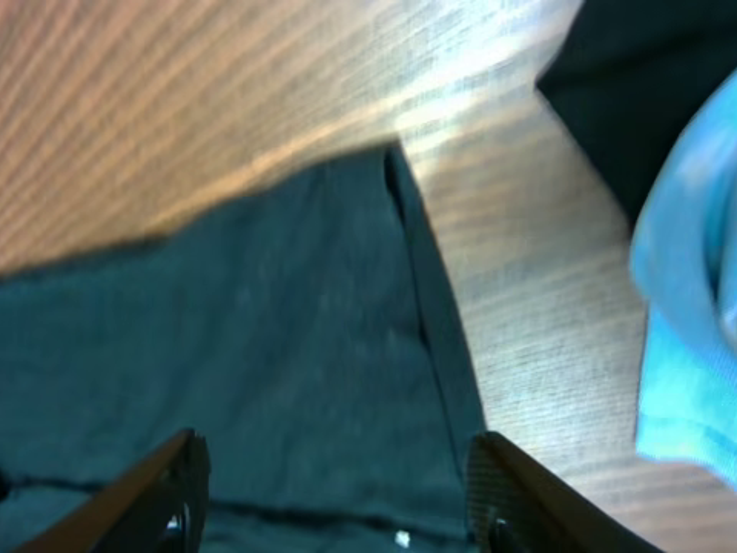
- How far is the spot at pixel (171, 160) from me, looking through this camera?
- 20.6 cm.
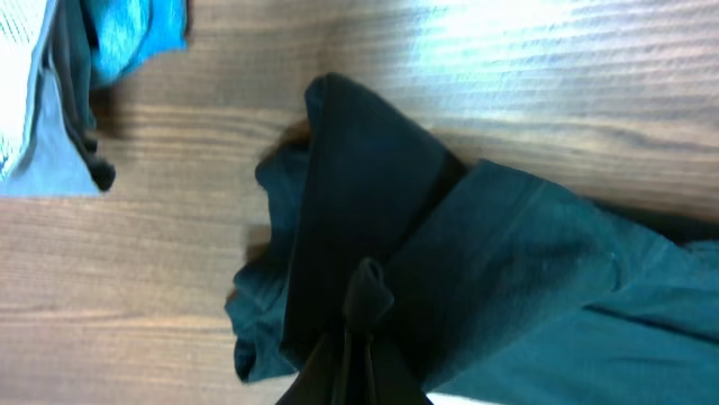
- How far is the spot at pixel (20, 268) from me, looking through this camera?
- 27.3 cm.
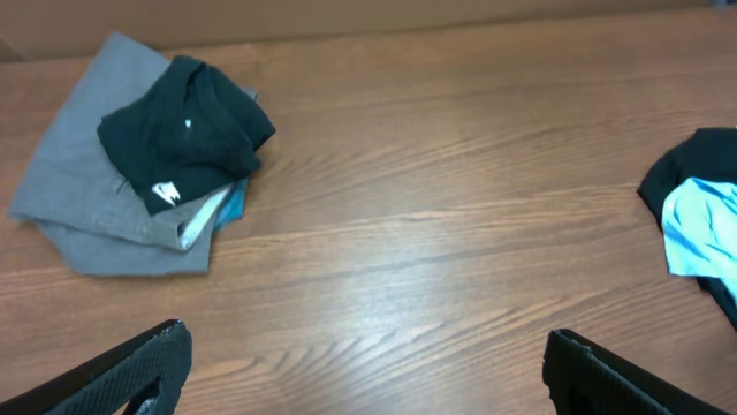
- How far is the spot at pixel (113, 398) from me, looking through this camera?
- 6.8 cm.
